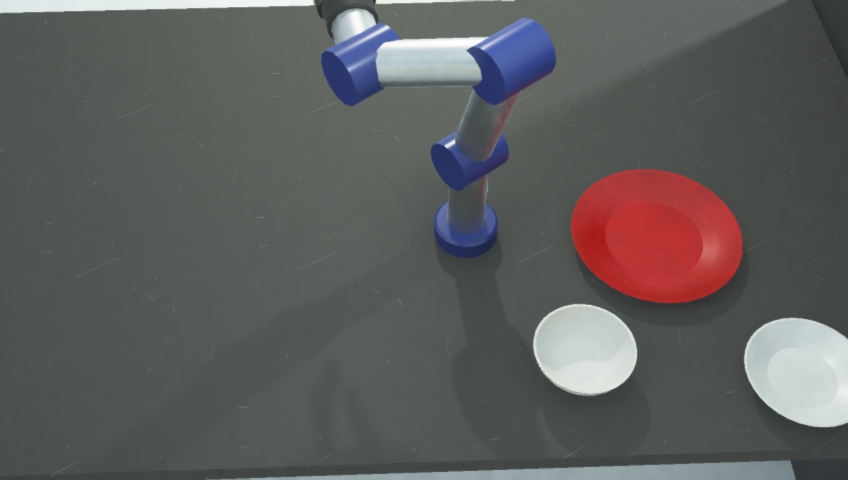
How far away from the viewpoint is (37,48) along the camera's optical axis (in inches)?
64.67

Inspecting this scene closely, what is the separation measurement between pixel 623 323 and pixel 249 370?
1.676ft

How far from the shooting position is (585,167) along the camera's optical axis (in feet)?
4.795

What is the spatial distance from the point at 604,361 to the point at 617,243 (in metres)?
0.207

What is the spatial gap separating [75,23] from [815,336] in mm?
1369

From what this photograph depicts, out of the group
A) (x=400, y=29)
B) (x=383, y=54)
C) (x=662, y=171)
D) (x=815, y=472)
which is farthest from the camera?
(x=815, y=472)

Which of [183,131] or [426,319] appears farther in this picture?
[183,131]

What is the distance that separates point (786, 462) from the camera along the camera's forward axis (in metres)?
1.902

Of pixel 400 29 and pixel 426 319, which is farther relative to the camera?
pixel 400 29

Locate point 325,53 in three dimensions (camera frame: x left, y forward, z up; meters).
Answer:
(0.116, 1.072, 0.220)

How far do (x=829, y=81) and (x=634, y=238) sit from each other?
0.520 m

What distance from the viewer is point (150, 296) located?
1313 millimetres

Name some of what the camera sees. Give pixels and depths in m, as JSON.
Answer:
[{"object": "bowl", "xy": [585, 349], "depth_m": 1.252}]

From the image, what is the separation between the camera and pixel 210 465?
1155 mm

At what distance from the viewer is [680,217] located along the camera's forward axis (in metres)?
1.393

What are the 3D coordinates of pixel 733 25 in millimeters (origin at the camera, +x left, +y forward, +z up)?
(-570, 1673, 395)

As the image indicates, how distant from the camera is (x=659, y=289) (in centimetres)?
130.2

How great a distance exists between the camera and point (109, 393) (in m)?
1.218
